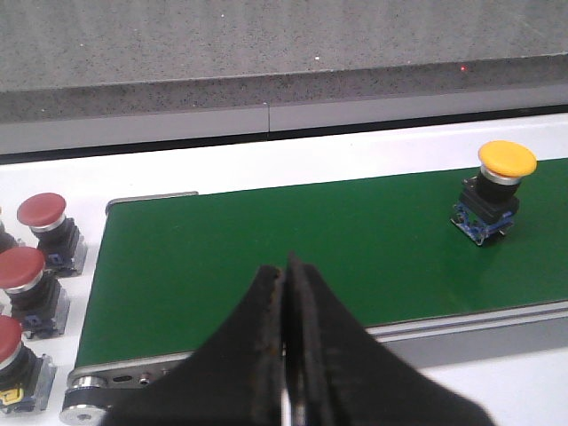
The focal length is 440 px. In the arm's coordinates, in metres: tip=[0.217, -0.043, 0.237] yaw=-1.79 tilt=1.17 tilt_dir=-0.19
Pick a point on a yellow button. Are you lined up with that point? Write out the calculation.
Yellow button: pixel (508, 159)
Where the gripper would land if lowered straight down: below the picture
Error right in the picture: about 0.158 m
Error up in the picture: about 0.188 m
Picture right, in the arm's axes = (cos(yaw), sin(yaw)) = (cos(-1.79), sin(-1.79)) = (-0.217, -0.976)
Picture up, in the arm's axes = (-sin(yaw), cos(yaw)) = (0.976, -0.217)
Move = error right * picture right + error up * picture up = 0.158 * (-0.217, -0.976) + 0.188 * (0.976, -0.217) = (0.149, -0.195) m
New position = tip + move = (0.217, -0.043) + (0.149, -0.195) = (0.366, -0.238) m
Distance to move = sqrt(0.149^2 + (-0.195)^2) = 0.245 m
Lined up (within 0.02 m)? 0.245 >= 0.02, so no
